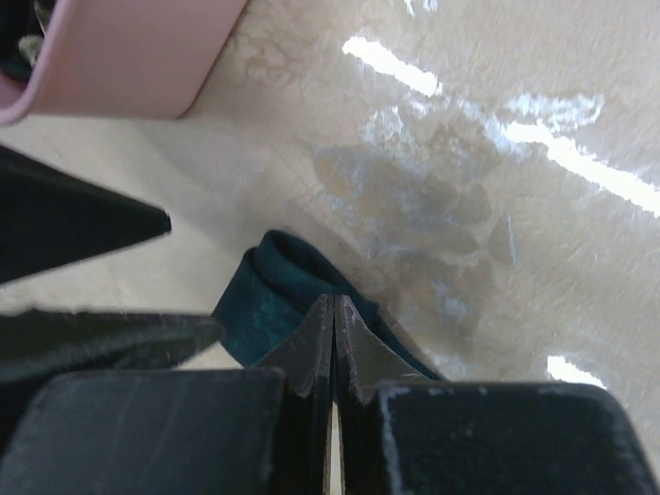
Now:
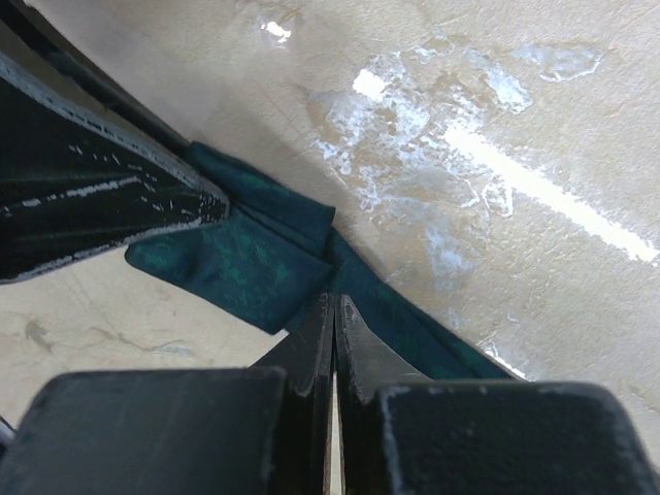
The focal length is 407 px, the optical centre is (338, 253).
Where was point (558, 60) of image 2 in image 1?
[556, 110]
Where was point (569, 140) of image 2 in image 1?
[572, 190]
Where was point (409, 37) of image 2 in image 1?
[406, 93]
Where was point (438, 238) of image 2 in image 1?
[442, 287]
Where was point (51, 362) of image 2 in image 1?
hidden
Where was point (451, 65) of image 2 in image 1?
[447, 119]
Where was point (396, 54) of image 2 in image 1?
[394, 110]
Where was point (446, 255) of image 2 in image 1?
[450, 303]
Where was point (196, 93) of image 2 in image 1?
[215, 151]
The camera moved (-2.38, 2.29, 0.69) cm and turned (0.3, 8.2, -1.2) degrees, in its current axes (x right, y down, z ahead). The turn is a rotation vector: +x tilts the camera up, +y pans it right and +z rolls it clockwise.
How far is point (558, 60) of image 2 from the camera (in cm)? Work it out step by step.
Match in image 1: (556, 110)
Lens distortion: small
With the camera's turn undone = (556, 110) rotated by (-0.3, -8.2, 1.2) degrees = (488, 125)
Disparity in x = 488 − 558 = -70 px
Pixels from centre = 488 − 338 = 150 px
Depth = (focal length × move right − pixels from centre × move ahead) ÷ disparity = (407 × (-2.38) − 150 × 0.69) ÷ (-70) = (-968.66 − 103.5) ÷ (-70) = -1072.16 ÷ (-70) = 15.3 cm
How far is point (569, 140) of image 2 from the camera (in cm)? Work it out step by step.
Match in image 1: (572, 190)
Lens distortion: small
With the camera's turn undone = (572, 190) rotated by (-0.3, -8.2, 1.2) degrees = (501, 200)
Disparity in x = 501 − 569 = -68 px
Pixels from centre = 501 − 338 = 163 px
Depth = (focal length × move right − pixels from centre × move ahead) ÷ disparity = (407 × (-2.38) − 163 × 0.69) ÷ (-68) = (-968.66 − 112.47) ÷ (-68) = -1081.13 ÷ (-68) = 15.9 cm
